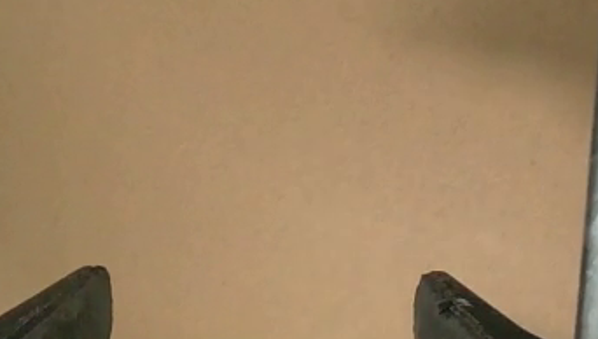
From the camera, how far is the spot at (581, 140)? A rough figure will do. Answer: Looks like 19 centimeters.
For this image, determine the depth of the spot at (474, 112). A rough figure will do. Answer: Depth: 21 centimeters.
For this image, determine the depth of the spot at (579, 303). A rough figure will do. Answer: The camera is 21 centimeters from the spot at (579, 303).
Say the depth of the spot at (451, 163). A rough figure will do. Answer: The spot at (451, 163) sits about 21 centimeters away.
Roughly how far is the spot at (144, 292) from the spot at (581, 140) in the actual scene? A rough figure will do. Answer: approx 17 centimeters
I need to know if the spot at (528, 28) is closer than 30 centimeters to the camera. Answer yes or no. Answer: yes
